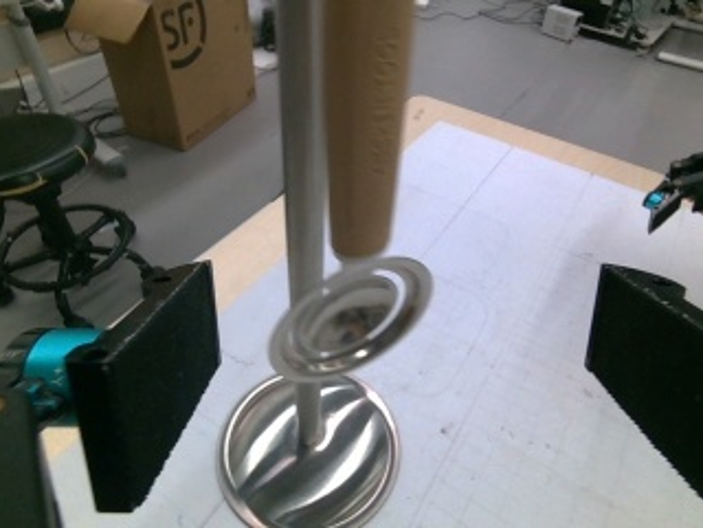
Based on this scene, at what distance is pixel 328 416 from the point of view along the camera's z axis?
1.319 ft

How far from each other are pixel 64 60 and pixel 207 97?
1.096 m

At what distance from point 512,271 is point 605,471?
23.0 cm

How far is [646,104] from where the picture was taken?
224.6 centimetres

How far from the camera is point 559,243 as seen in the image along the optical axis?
590mm

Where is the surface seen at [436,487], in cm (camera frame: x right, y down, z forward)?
(6.7, 17.7, 37.6)

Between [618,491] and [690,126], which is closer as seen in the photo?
[618,491]

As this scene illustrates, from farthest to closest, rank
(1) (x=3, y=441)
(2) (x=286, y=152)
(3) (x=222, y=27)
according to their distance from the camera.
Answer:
(3) (x=222, y=27)
(2) (x=286, y=152)
(1) (x=3, y=441)

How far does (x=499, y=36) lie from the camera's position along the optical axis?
109.64 inches

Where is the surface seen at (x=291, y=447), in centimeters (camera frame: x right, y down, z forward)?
(-4.8, 14.6, 37.9)

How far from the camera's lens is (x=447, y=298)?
1.696ft

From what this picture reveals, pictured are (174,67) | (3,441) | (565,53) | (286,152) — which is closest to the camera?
(3,441)

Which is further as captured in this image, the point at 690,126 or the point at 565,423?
the point at 690,126

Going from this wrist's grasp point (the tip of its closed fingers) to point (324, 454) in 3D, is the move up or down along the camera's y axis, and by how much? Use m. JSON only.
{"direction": "down", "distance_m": 0.143}

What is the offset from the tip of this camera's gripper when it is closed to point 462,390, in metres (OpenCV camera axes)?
(0.091, 0.109, 0.325)

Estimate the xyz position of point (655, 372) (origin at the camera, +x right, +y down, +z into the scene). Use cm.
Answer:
(5.3, 1.9, 8.3)

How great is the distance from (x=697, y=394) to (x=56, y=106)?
2.157 m

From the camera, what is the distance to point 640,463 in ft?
1.301

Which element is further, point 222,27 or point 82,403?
point 222,27

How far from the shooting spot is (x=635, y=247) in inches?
23.26

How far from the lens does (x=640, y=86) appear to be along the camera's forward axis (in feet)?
7.802

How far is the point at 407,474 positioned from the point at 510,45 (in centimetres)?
284.8

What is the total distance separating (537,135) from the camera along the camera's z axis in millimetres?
803

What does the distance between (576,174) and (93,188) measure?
1566 millimetres

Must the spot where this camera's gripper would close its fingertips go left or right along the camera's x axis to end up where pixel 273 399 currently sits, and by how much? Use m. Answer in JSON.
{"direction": "left", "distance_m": 0.078}

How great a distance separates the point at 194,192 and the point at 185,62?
45.9cm

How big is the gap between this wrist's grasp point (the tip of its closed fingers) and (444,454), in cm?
32.6
